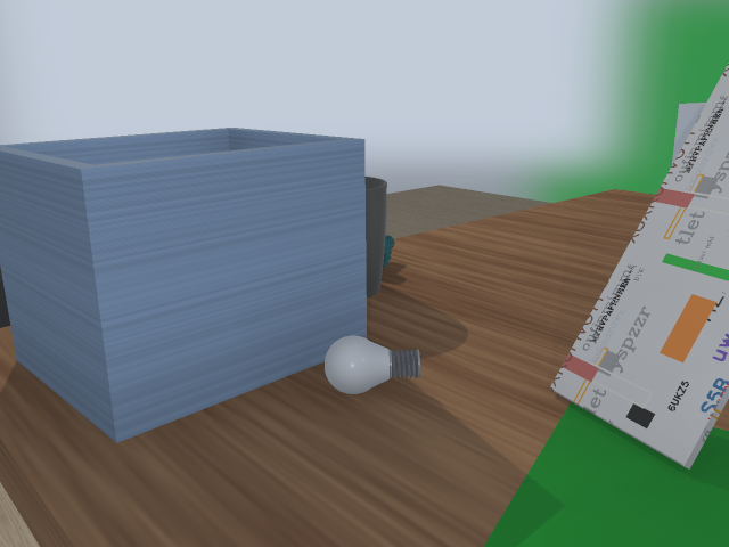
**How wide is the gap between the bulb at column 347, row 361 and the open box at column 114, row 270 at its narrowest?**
1.8 centimeters

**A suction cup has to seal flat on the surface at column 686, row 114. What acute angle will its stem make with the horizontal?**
0°

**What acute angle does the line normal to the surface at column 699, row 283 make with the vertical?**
57°

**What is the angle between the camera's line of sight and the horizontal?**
17°

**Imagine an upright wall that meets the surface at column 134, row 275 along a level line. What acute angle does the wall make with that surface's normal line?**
90°

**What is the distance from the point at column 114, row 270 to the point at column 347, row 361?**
9.0 centimeters

